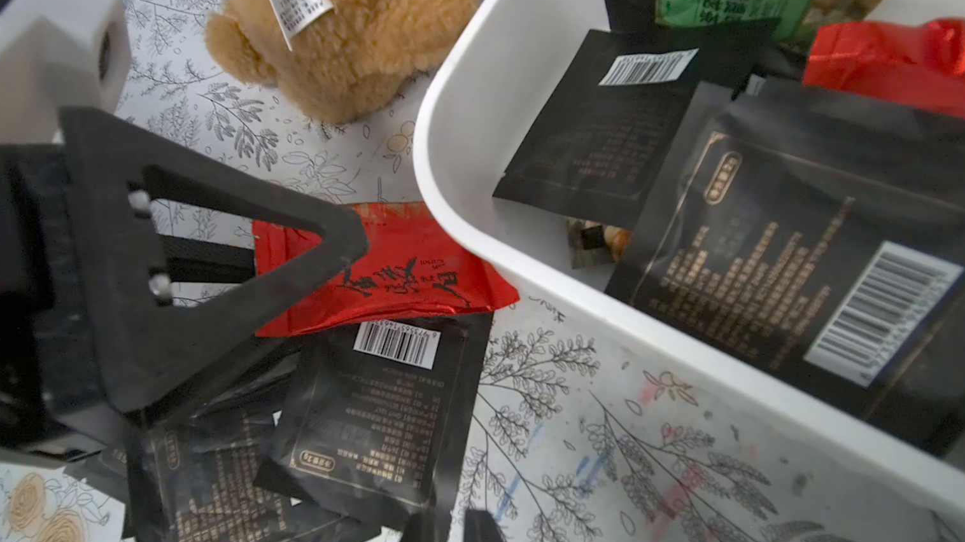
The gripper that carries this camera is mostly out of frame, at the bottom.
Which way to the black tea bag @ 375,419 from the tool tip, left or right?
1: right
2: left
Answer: 2: left
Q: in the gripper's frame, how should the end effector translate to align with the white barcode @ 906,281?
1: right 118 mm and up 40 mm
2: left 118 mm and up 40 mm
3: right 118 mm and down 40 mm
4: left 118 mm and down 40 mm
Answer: 1: right 118 mm and up 40 mm
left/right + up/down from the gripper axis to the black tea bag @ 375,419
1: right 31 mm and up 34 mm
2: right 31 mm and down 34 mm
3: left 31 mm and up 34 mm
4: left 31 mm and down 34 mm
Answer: 4: left 31 mm and down 34 mm
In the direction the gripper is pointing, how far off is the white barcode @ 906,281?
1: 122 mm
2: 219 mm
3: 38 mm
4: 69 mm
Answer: 3: 38 mm
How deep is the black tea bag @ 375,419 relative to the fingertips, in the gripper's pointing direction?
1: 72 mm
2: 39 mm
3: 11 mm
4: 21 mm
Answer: 1: 72 mm
